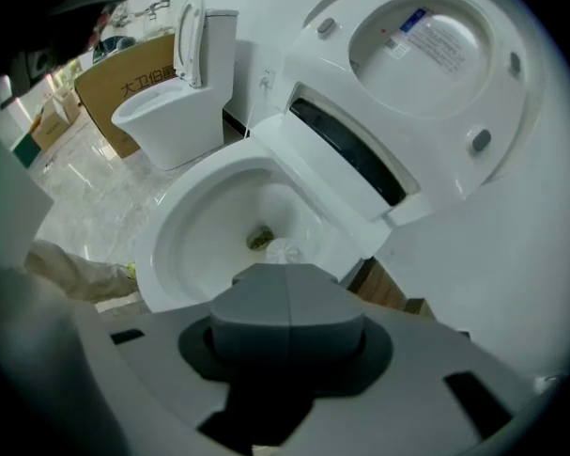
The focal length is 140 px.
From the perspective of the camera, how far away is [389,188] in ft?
0.694

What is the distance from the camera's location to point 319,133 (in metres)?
0.230

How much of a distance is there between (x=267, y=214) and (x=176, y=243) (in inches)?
10.91

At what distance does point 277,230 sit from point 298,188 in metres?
0.163

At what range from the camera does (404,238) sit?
447mm

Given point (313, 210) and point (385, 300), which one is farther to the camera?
point (385, 300)

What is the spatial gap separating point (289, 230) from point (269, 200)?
113mm

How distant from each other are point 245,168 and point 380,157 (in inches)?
11.51

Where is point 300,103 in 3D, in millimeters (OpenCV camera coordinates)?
(34, -260, 238)

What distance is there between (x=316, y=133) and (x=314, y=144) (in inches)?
0.81

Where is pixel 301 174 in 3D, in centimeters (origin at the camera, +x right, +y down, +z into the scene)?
(3.5, -11.0, 27.8)

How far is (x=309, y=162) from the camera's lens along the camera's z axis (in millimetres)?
272

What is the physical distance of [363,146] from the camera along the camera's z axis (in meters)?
0.211

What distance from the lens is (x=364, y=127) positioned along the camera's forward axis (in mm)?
183

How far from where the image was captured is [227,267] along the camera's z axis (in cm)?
39.0

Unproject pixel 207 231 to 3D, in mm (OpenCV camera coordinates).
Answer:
(-207, 11, 350)

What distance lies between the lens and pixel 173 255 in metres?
0.252

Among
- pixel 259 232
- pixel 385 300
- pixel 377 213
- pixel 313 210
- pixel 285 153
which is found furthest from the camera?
pixel 385 300

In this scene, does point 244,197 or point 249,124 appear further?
point 249,124

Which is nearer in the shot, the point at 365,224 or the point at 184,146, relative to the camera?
the point at 365,224

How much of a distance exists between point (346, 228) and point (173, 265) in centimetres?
36.1

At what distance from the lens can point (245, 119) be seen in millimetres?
711

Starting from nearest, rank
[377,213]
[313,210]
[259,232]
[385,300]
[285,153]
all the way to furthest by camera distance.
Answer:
[377,213]
[285,153]
[313,210]
[259,232]
[385,300]
